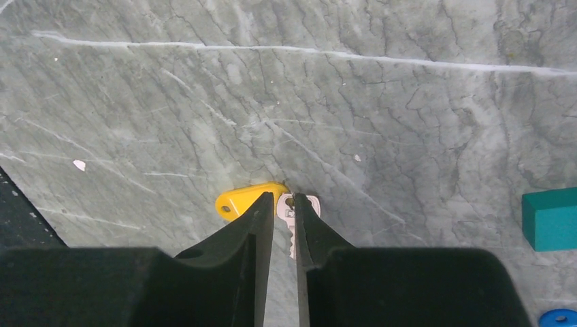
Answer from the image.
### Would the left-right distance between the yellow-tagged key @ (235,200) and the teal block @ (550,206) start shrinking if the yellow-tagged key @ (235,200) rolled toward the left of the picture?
no

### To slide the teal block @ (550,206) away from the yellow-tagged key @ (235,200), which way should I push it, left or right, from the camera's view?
right

